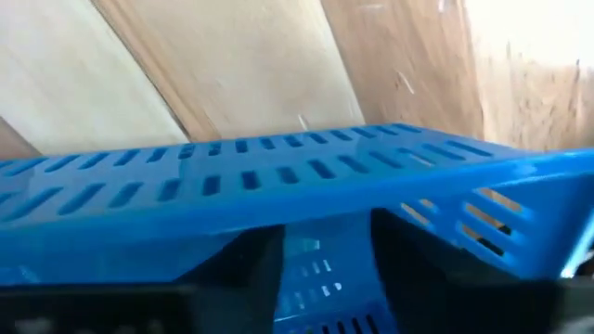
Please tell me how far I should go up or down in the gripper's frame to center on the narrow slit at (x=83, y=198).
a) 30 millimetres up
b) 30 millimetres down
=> a
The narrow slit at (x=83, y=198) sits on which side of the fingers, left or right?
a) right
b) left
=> b
